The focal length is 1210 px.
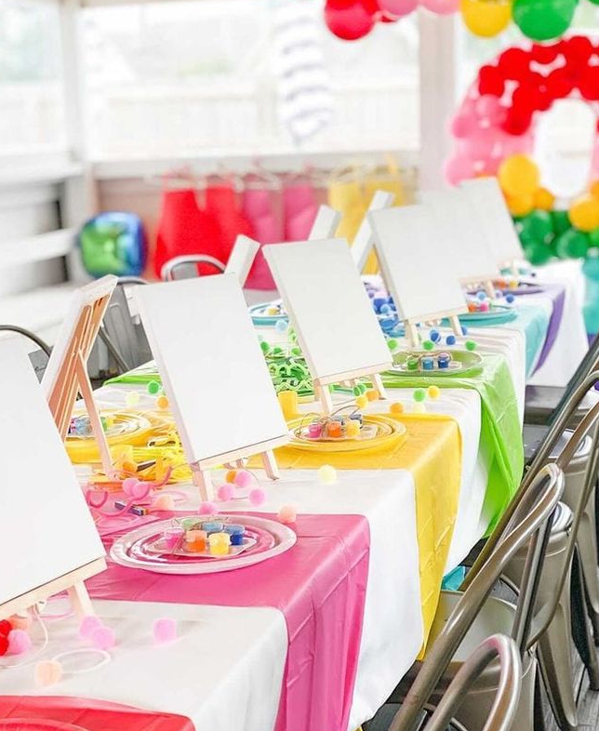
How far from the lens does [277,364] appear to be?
291cm

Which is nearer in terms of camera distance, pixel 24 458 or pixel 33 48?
pixel 24 458

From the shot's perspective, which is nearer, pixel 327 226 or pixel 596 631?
pixel 596 631

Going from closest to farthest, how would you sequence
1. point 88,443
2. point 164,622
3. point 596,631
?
1. point 164,622
2. point 88,443
3. point 596,631

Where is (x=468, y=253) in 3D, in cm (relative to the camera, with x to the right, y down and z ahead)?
(52, -35, 376)

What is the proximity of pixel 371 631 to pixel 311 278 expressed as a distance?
92 cm

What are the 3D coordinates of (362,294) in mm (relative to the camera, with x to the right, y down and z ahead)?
(136, -154, 2634)

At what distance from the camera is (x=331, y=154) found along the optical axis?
266 inches

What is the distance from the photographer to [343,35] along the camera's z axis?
5131 millimetres

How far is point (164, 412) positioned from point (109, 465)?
1.50 feet

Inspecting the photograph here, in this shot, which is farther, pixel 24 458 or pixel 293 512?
pixel 293 512

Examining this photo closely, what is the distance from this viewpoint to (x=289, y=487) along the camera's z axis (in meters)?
2.02

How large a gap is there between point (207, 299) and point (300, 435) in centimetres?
39

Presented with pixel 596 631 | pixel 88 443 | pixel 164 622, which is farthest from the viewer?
pixel 596 631

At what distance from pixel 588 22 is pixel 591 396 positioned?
341 centimetres

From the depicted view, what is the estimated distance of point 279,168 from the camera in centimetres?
687

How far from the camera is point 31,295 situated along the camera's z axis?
6.79 m

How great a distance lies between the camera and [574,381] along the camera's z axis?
3290mm

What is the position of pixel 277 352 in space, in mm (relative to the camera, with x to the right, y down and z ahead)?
(-55, -34, 3070)

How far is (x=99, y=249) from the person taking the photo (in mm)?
6953

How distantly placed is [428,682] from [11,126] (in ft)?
19.7

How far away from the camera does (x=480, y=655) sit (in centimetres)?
108

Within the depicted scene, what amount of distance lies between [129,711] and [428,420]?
4.26 feet
